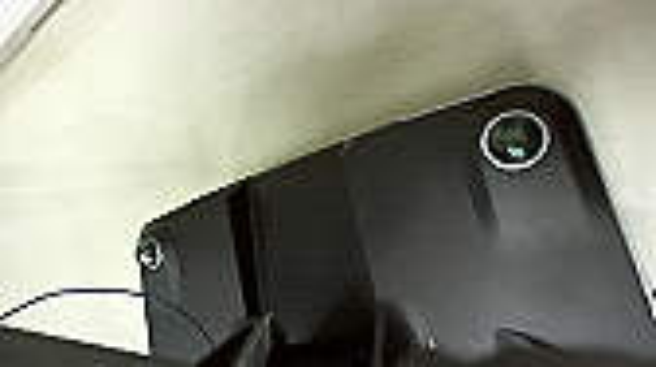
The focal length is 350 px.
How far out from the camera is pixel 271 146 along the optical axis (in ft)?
2.566

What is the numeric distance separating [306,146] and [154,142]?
0.473 meters

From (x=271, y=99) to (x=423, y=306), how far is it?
1.845 ft

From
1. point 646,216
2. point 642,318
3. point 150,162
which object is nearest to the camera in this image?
point 642,318

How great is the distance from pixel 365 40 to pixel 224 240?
445 mm

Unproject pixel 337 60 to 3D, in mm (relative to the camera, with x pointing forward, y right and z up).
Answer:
(697, 21, 242)

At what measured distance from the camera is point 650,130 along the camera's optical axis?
0.484 meters

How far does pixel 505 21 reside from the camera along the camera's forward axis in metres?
0.558

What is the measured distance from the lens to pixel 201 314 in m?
0.519

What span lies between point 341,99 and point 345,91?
1.7cm

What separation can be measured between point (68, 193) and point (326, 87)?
0.979m

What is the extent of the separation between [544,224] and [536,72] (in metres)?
0.336

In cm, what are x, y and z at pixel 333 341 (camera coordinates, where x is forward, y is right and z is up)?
(43.7, 0.8, -19.7)

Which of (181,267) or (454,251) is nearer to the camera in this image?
(454,251)

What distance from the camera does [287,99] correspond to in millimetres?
756

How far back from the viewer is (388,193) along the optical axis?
14.85 inches

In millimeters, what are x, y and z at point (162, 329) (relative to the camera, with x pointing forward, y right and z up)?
(566, -265, -237)

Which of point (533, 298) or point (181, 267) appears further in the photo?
point (181, 267)

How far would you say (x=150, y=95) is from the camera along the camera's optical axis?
94.5 cm

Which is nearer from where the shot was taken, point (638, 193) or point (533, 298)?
point (533, 298)

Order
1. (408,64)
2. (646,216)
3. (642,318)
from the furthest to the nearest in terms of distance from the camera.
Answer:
(408,64), (646,216), (642,318)

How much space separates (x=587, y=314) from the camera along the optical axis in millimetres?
300

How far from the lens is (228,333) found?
489 mm
